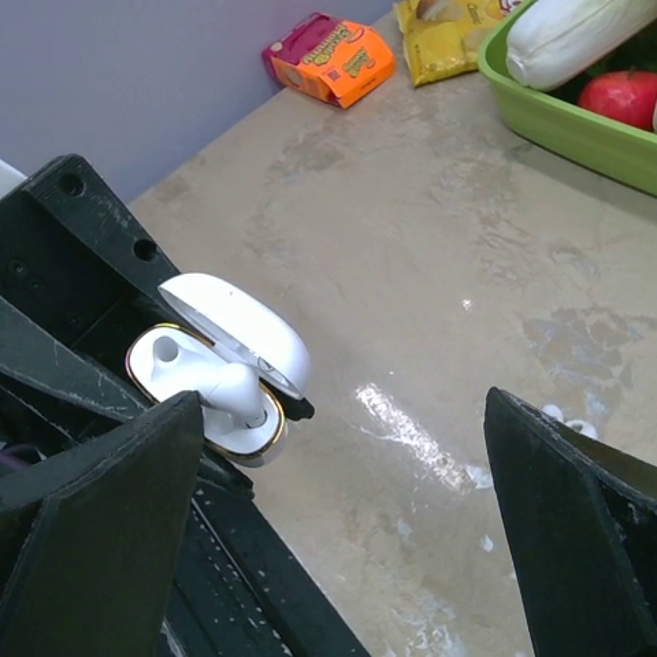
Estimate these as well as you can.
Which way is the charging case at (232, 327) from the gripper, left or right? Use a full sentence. In the photo, the charging case at (232, 327) is found to the left of the gripper.
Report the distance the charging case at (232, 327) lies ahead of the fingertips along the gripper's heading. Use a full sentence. In the gripper's forward direction, the gap from the tips to the charging case at (232, 327) measures 0.6 in.
